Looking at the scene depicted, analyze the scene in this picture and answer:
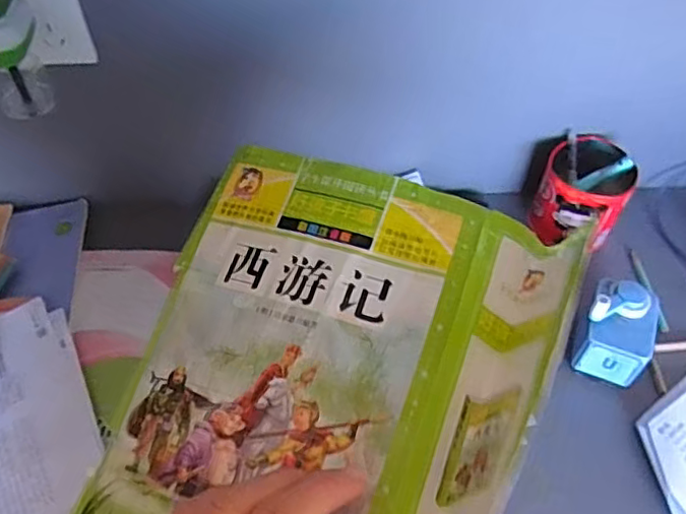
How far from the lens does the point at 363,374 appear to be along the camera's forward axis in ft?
0.991

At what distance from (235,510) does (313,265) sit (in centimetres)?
14.2

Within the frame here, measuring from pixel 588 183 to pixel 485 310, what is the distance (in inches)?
16.44

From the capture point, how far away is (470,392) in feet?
0.992

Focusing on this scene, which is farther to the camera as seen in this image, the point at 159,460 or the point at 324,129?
the point at 324,129

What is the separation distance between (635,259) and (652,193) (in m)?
0.102

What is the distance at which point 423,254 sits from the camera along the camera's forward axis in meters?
0.331

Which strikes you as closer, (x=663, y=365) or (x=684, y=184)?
(x=663, y=365)

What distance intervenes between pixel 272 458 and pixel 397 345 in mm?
81

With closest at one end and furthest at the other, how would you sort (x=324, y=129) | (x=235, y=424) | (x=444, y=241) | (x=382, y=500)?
(x=382, y=500) → (x=235, y=424) → (x=444, y=241) → (x=324, y=129)

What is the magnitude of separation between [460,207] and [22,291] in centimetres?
50.1

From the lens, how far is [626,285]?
0.579 meters

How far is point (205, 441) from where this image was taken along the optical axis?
29.7cm

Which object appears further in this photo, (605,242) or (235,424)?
(605,242)

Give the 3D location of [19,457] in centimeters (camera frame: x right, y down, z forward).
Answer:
(-27.0, 16.8, 50.4)

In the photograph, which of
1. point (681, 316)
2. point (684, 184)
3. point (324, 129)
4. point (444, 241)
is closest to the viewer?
point (444, 241)

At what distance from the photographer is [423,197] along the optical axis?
1.140 ft

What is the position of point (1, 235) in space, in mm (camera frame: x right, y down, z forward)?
(-400, -26, 705)

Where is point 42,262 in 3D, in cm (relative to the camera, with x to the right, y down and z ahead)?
(-32.7, 0.6, 65.7)

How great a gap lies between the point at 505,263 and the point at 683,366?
1.273 feet

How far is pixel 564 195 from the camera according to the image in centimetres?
64.3

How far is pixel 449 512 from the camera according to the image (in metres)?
0.275

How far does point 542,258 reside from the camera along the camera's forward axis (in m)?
0.345
